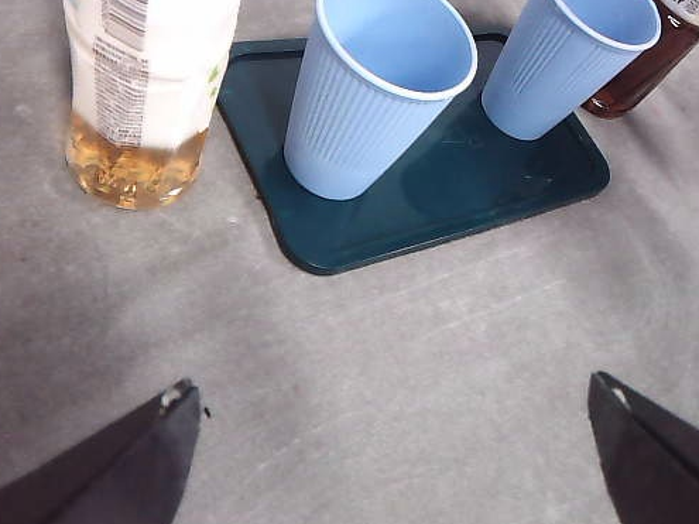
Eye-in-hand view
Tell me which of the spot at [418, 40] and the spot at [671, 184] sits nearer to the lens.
The spot at [418, 40]
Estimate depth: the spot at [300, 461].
31 centimetres
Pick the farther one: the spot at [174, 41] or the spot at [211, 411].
The spot at [211, 411]
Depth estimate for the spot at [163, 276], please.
33 centimetres
